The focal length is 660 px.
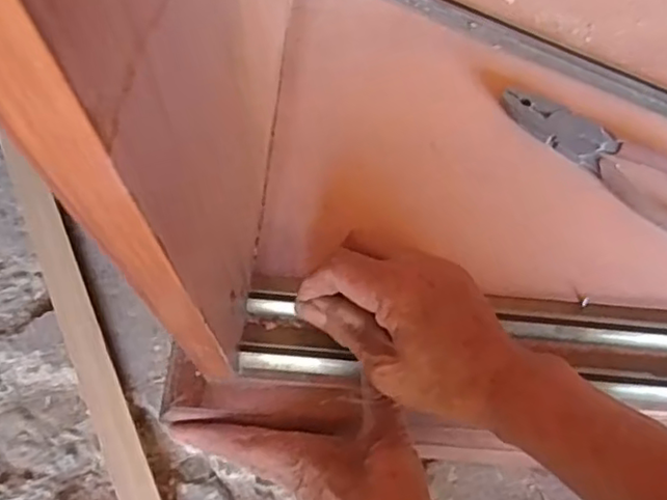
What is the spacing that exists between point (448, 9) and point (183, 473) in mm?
415

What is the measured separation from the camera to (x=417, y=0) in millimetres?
510

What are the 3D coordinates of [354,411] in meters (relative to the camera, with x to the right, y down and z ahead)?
(0.014, 0.097, 0.412)

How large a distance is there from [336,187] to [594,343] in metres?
0.197

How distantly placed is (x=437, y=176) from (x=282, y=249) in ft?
0.394

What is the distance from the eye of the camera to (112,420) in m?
0.518

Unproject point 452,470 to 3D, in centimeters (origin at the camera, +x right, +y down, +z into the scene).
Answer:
(9.2, 16.6, 51.7)

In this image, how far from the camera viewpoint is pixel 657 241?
1.447ft

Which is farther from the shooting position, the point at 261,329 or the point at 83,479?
the point at 83,479

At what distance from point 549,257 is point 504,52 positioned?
0.544 feet

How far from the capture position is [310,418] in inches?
16.40

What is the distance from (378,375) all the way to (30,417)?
1.060 feet

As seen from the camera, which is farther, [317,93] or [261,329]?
[317,93]

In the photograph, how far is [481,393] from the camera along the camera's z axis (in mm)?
346

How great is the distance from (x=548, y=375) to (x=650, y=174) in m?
0.191

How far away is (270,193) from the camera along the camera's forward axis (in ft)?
1.483

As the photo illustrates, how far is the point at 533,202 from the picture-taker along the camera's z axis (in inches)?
17.76

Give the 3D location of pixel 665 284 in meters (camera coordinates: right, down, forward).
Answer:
(0.219, 0.022, 0.434)

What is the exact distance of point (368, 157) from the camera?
466 mm

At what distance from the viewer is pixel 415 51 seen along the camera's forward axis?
49.5cm
